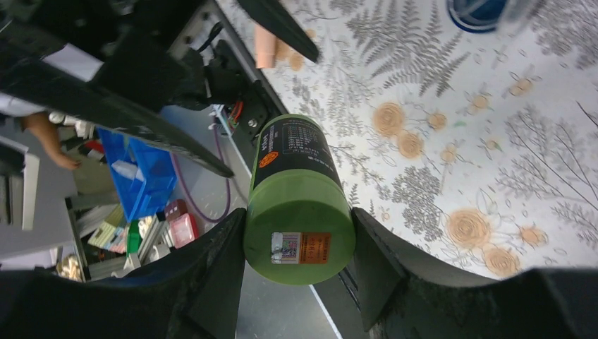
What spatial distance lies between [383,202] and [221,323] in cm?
30.6

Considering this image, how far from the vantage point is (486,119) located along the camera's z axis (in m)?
0.29

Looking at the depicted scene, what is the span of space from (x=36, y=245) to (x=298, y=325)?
6.959ft

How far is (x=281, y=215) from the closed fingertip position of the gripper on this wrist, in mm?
30

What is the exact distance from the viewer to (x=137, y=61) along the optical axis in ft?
0.58

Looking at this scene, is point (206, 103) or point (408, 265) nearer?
point (408, 265)

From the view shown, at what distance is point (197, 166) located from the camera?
0.69m

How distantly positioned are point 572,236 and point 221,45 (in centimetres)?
56.5

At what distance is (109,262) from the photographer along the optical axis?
1941mm

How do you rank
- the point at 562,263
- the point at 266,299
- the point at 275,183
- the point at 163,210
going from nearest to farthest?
the point at 275,183
the point at 562,263
the point at 266,299
the point at 163,210

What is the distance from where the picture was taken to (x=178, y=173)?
0.74 m

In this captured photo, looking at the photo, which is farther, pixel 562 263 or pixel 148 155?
pixel 148 155

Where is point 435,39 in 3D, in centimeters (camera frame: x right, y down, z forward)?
(13.9, -13.9, 31.5)

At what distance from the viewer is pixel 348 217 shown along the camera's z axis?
0.12 m

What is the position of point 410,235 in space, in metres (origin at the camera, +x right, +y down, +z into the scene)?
(0.127, 0.073, 0.357)

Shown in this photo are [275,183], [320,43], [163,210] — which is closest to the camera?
[275,183]

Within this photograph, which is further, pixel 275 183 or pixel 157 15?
pixel 157 15

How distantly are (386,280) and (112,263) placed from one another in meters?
2.30

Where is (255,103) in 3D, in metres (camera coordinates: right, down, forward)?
(-0.077, -0.116, 0.511)

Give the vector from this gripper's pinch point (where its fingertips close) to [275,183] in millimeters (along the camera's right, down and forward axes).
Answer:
(-11, -14, -18)

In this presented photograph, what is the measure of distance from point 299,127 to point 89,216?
7.877 ft

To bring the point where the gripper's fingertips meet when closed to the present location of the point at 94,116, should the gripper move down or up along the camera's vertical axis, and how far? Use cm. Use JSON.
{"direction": "up", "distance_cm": 4.7}

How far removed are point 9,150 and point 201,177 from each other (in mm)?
339

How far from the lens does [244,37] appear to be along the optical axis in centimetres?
52.8

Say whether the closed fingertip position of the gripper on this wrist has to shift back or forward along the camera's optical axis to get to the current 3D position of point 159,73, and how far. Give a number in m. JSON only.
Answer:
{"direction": "forward", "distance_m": 0.040}

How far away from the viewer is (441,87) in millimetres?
316

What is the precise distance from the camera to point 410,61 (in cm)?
33.6
